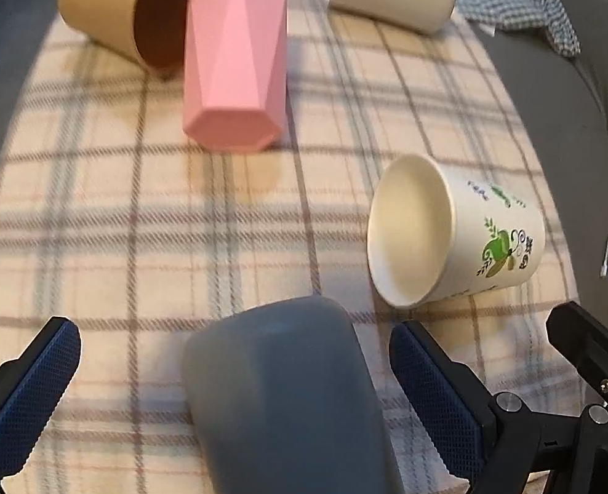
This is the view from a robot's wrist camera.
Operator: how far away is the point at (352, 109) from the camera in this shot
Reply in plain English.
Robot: The camera's distance to the point at (352, 109) comes out to 0.239 m.
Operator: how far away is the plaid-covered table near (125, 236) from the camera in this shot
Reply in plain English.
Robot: The camera's distance to the plaid-covered table near (125, 236) comes out to 0.180 m.
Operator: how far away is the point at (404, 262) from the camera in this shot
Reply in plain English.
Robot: The camera's distance to the point at (404, 262) comes out to 0.190 m.
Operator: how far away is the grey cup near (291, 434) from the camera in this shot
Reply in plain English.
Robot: The camera's distance to the grey cup near (291, 434) comes out to 0.105 m.
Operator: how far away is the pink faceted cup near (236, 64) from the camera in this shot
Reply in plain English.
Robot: The camera's distance to the pink faceted cup near (236, 64) comes out to 0.169 m.
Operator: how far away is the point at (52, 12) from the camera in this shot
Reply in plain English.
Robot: The camera's distance to the point at (52, 12) comes out to 0.877 m.
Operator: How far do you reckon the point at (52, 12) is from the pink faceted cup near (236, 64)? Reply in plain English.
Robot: As the crow flies, the point at (52, 12) to the pink faceted cup near (236, 64) is 1.263 m.
